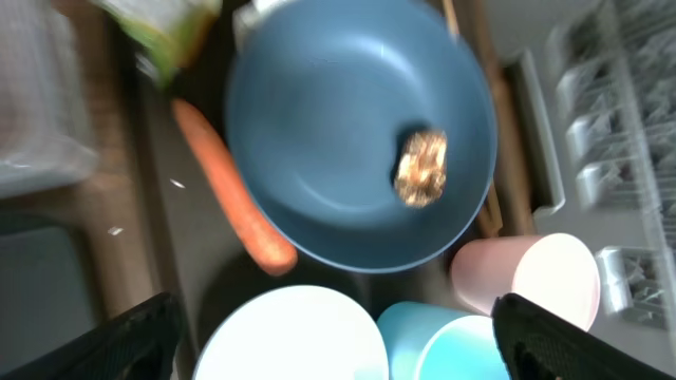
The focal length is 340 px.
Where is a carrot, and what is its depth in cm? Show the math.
Pixel: (270, 249)
Edge pixels: (172, 103), (286, 272)
Apparent size = √((286 − 172)² + (272 − 103)²) = 204 px
Physical size ≈ 13.9 cm
Depth = focal length × physical size ÷ apparent size = 340 × 13.9 ÷ 204 = 23.2 cm
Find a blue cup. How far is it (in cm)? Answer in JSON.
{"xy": [414, 331], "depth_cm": 22.0}
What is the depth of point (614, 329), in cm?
29.0
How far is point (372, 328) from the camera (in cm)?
22.0
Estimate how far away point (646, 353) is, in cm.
27.2
